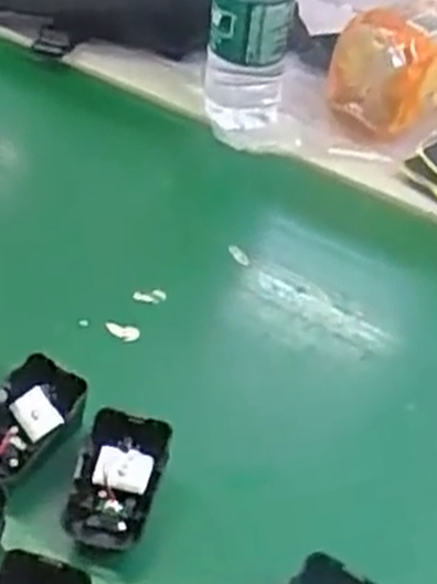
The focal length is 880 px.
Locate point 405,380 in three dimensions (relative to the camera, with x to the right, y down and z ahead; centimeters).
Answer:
(12.0, 5.6, 56.8)

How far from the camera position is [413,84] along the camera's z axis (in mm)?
696

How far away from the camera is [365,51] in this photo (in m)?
0.717

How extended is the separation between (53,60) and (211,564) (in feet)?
1.640

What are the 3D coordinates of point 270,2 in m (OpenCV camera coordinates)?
(0.040, -0.222, 0.670)

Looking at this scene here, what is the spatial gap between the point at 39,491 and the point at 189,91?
1.402 ft

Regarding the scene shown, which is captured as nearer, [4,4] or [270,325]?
[270,325]

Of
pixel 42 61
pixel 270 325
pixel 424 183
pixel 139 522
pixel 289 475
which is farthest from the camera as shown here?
pixel 42 61

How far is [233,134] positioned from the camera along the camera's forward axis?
736mm

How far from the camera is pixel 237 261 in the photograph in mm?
625

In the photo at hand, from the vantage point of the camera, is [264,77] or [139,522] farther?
[264,77]

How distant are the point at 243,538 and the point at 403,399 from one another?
13.9cm

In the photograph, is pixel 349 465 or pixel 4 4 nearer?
pixel 349 465

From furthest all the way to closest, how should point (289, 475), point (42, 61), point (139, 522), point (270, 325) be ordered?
1. point (42, 61)
2. point (270, 325)
3. point (289, 475)
4. point (139, 522)

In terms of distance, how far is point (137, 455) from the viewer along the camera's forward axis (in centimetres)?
47.0

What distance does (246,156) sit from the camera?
0.699m

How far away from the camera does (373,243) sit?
2.058 ft

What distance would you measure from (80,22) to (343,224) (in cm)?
32.4

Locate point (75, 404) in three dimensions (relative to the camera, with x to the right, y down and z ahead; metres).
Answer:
(-0.078, 0.061, 0.483)

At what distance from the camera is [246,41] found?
0.680 m

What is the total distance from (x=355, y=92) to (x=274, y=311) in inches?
9.44

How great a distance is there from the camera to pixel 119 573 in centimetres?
44.9

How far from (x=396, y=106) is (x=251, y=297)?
223 millimetres
